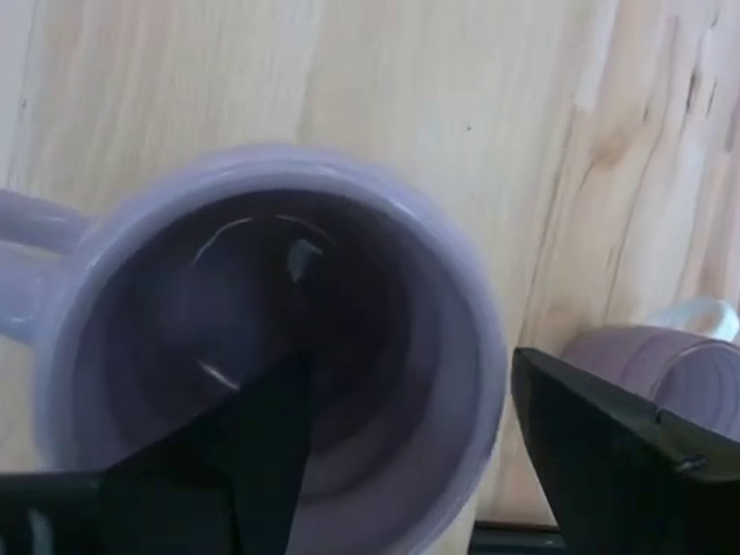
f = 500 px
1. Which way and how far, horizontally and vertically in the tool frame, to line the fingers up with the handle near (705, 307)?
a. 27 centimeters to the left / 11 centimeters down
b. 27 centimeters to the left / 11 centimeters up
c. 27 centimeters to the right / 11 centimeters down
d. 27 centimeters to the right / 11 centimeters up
c
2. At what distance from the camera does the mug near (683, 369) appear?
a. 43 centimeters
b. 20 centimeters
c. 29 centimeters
c
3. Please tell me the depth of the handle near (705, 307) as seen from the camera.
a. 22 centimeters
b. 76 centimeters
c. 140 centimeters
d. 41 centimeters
d
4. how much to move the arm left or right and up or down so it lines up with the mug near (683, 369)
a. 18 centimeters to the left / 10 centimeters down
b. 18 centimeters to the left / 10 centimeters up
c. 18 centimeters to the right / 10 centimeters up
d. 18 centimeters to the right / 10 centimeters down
d
